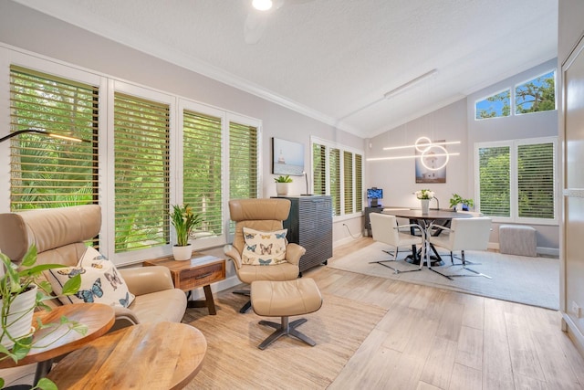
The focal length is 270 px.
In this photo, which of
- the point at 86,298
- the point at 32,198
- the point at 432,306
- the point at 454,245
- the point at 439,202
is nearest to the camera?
the point at 86,298

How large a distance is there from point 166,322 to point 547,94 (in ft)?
24.0

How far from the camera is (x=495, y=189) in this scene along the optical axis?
223 inches

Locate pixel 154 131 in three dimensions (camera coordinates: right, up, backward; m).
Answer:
(-1.40, 0.64, -2.71)

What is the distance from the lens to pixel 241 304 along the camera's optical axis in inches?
117

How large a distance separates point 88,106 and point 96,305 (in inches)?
71.0

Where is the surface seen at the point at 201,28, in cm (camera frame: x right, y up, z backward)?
(-87, 158, -254)

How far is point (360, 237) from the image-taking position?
22.2 feet

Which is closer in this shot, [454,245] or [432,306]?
[432,306]

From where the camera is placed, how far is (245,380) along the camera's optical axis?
69.9 inches

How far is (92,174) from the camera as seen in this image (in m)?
2.29

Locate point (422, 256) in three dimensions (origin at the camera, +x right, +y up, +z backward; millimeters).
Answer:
(1996, -932, -4059)

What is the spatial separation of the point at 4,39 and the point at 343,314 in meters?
3.52

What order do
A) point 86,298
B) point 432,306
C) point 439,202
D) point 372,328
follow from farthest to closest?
point 439,202
point 432,306
point 372,328
point 86,298

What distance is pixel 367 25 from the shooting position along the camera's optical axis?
2.99 meters

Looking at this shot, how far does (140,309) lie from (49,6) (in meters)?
2.35

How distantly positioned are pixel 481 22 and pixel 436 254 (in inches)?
132

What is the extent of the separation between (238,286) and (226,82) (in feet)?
8.76

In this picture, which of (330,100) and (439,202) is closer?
(330,100)

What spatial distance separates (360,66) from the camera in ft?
12.5

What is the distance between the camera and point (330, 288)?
3.44 metres

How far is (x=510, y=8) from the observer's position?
11.0 feet

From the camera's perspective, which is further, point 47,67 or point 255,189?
point 255,189
